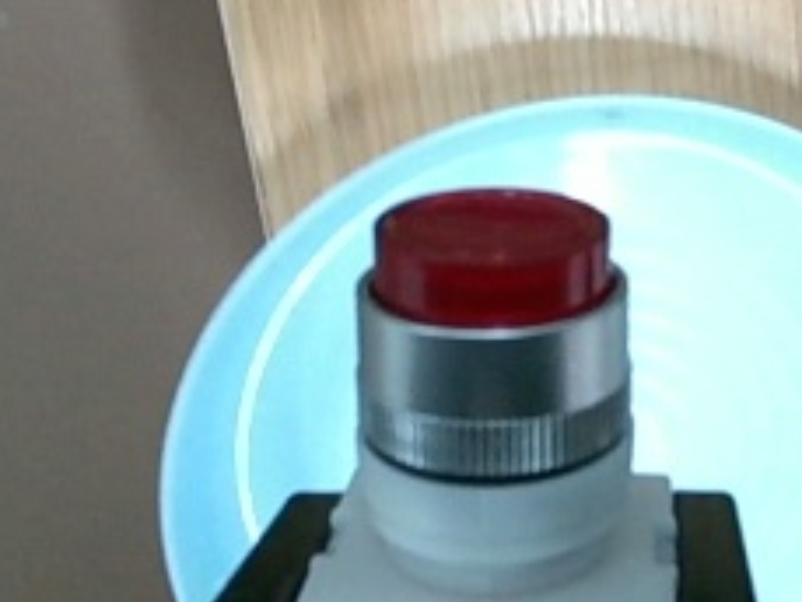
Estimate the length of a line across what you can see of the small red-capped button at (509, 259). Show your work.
True size ≈ 2.3 cm
Opposite edges: (376, 259), (607, 259)
Size in pixels = 607 − 376 = 231 px
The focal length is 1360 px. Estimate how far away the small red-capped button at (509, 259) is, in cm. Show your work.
Distance from the camera = focal length × true size / size in pixels = 1360 × 2.3 / 231 = 13.5 cm
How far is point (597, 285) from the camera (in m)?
0.14
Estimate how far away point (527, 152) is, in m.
0.28
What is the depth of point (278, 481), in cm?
29.9
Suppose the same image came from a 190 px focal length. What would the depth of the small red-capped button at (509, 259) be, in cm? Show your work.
Distance from the camera = focal length × true size / size in pixels = 190 × 2.3 / 231 = 1.9 cm
